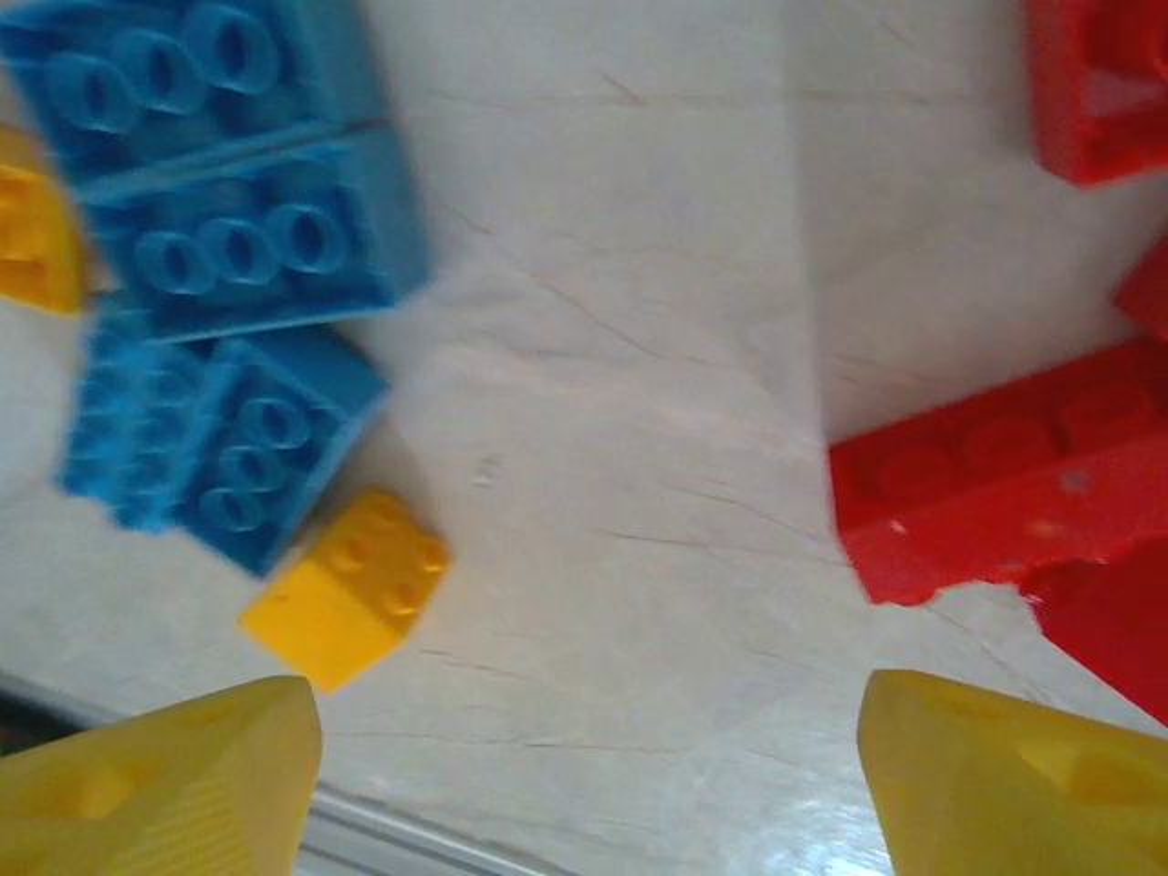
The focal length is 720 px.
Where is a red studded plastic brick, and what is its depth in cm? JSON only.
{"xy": [1028, 475], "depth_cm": 11.6}
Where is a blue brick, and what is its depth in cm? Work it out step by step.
Location: (289, 400)
Opposite edges: (205, 395), (331, 479)
Apparent size = sqrt((331 - 205)**2 + (479 - 395)**2) = 151 px
Physical size ~ 3.3 cm
Distance from the camera = focal length * physical size / apparent size = 720 * 3.3 / 151 = 15.7 cm
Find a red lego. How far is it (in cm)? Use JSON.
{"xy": [1097, 50], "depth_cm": 9.4}
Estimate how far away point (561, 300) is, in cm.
15.3
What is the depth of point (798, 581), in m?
0.174
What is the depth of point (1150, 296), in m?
0.118
